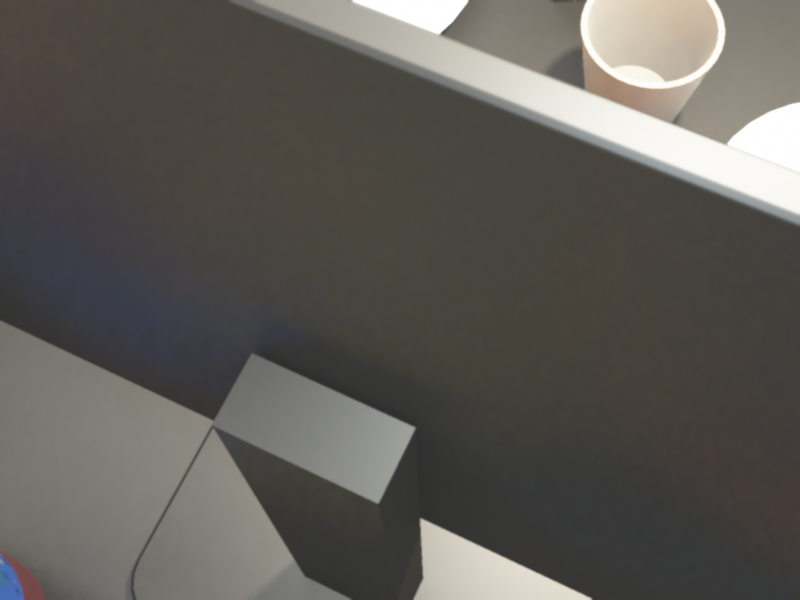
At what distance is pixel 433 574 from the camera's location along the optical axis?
0.595m

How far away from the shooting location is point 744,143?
2.222ft

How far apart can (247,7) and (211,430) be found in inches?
18.45

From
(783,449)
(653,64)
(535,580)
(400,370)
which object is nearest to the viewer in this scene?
(783,449)

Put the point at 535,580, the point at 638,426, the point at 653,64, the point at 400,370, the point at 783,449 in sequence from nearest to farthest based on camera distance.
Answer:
the point at 783,449 < the point at 638,426 < the point at 400,370 < the point at 535,580 < the point at 653,64

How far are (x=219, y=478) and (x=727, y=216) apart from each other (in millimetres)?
481

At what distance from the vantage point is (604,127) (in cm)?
16.9

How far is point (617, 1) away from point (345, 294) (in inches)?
17.59

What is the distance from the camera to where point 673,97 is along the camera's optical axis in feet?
2.102

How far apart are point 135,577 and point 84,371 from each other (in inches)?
4.82

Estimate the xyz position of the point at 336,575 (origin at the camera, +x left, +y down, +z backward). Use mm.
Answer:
(29, 125, -532)

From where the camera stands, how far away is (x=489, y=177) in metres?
0.193

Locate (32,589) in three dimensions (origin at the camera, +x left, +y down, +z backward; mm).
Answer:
(184, 145, -588)

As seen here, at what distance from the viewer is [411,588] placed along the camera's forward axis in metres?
0.553

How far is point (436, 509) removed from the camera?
0.441 m

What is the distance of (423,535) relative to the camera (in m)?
0.603

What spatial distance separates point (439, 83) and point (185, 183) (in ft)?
0.329

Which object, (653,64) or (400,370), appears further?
(653,64)

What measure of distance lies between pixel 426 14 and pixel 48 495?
360 millimetres

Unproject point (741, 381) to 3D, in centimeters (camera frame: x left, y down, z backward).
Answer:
(-6.3, 1.5, -21.8)

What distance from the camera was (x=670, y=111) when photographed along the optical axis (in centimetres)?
66.3

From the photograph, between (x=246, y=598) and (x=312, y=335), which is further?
(x=246, y=598)
